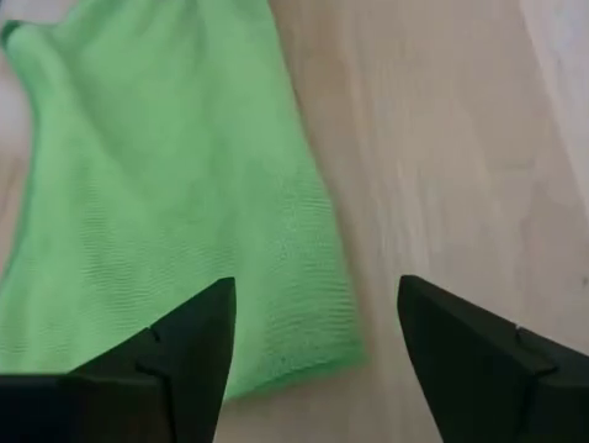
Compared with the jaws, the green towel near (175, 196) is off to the left.
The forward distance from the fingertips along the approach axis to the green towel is 4 inches.
